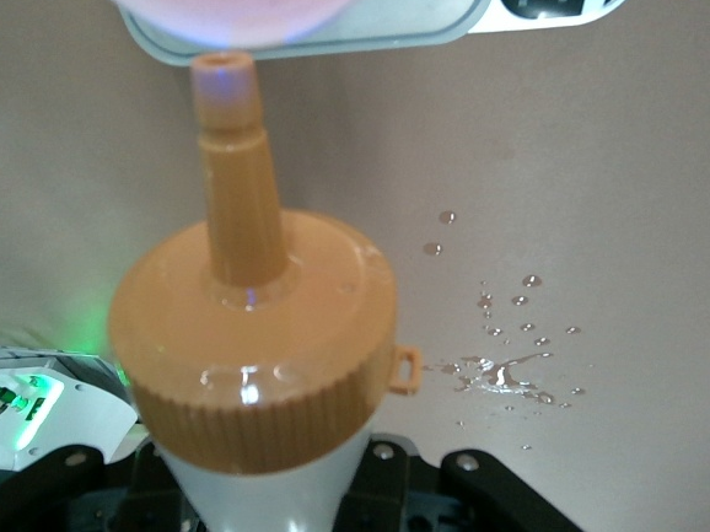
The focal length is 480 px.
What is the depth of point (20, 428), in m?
0.530
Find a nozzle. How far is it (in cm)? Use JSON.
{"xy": [234, 164], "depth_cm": 8.0}
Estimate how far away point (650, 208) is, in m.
0.271
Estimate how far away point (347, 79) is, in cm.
24.2
